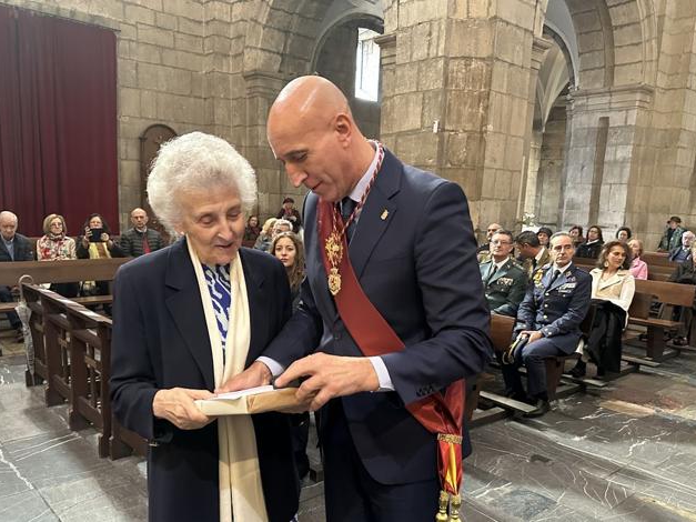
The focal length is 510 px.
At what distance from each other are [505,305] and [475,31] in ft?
10.9

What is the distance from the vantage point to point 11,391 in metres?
3.79

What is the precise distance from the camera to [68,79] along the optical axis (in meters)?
8.09

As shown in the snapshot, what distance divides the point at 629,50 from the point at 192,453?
403 inches

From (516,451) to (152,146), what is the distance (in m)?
7.95

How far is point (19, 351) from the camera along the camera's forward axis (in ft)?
15.7

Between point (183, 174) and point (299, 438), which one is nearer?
point (183, 174)

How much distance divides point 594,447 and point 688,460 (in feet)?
1.71

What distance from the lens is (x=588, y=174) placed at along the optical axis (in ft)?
31.0

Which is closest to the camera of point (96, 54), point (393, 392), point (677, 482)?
point (393, 392)

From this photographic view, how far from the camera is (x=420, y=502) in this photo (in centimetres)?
110

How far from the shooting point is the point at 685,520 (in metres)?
2.46

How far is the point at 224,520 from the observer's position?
1.18 metres

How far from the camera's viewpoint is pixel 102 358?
9.17 feet

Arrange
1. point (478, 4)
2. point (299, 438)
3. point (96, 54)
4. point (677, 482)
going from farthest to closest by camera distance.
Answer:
point (96, 54) > point (478, 4) > point (677, 482) > point (299, 438)

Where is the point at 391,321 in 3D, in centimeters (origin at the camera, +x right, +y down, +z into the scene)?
(9, 12, 106)

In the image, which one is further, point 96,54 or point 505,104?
point 96,54

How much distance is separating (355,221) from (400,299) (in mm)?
191

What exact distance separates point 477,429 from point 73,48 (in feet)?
26.8

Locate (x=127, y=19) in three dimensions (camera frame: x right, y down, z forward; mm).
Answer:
(-3622, -3959, 8426)

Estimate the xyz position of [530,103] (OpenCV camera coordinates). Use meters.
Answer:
(2.26, -1.95, 6.39)

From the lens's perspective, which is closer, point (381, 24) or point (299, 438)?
point (299, 438)

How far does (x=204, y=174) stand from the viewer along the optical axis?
1.08 metres
